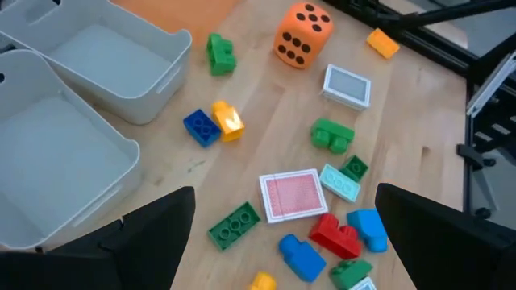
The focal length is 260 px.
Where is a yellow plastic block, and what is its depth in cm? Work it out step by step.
Pixel: (380, 41)
Endpoints: (370, 33), (394, 53)
Span in the image = √((394 − 370)² + (53 − 33)²) = 31 px
Physical span ≈ 6.5 cm
Distance from the camera = focal length × physical span / span in the image = 260 × 6.5 / 31 = 54.5 cm
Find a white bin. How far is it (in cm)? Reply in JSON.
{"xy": [70, 173], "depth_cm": 32.1}
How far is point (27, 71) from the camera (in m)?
0.308
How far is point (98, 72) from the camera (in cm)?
38.5
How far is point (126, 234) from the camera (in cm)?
6.6
